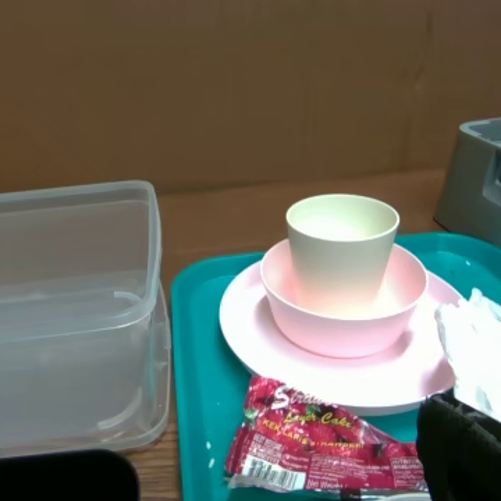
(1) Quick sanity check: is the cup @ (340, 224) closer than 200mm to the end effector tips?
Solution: No
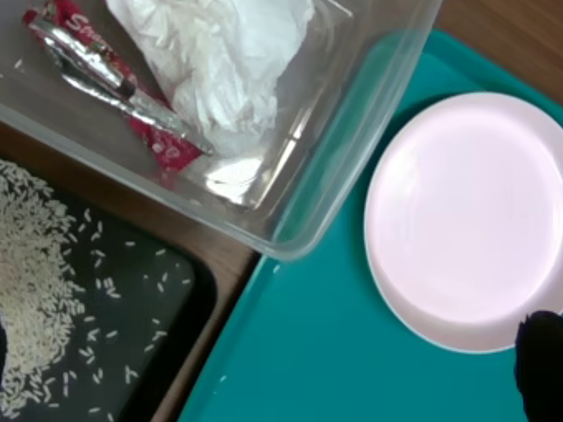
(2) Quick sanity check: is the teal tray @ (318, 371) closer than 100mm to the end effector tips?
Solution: No
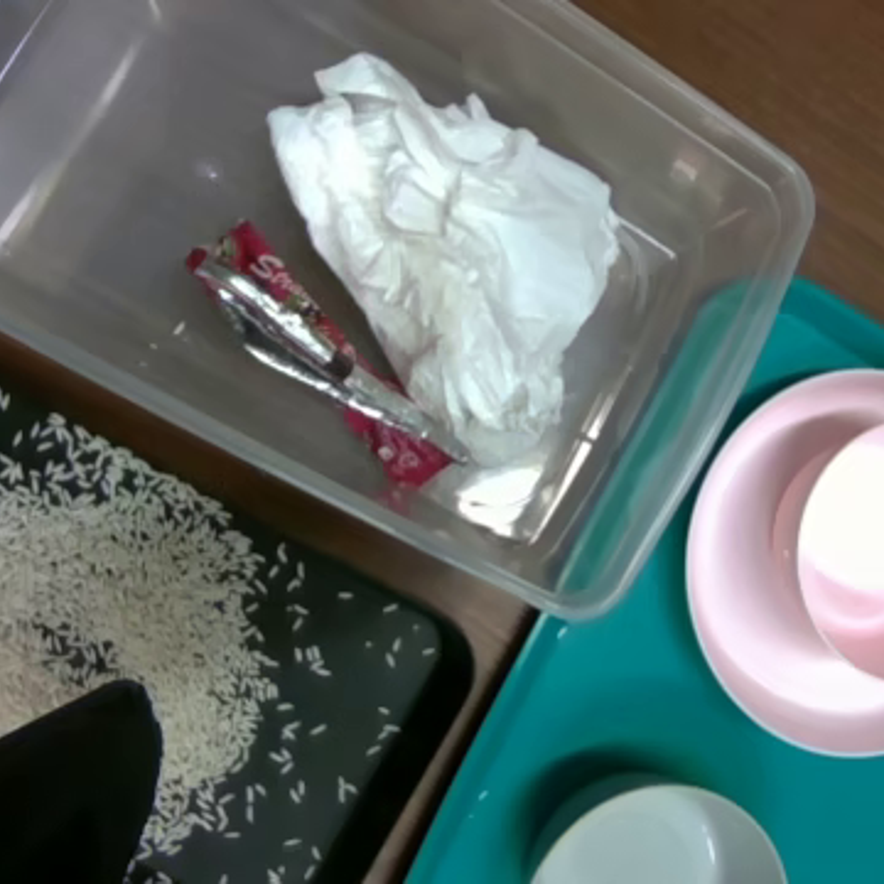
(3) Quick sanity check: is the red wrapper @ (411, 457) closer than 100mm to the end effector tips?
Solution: No
